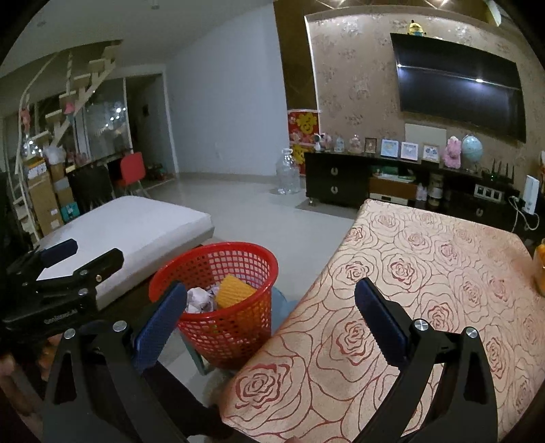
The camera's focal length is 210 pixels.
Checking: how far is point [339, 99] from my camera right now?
About 154.4 centimetres from the camera.
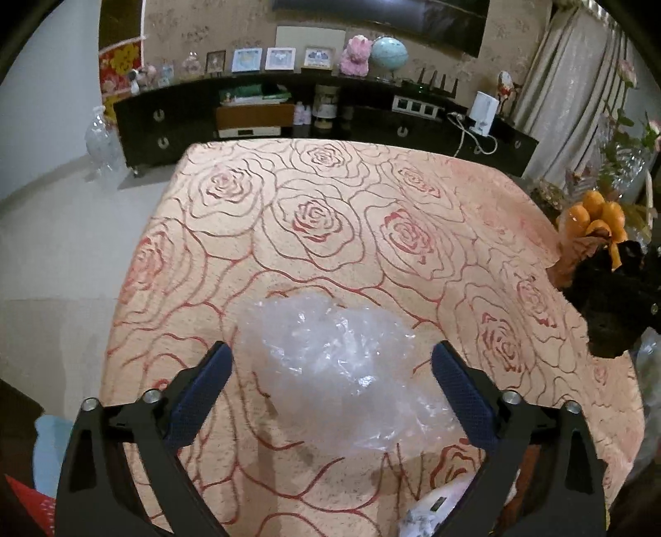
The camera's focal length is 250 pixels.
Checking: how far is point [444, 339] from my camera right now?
About 17.9 centimetres from the camera.
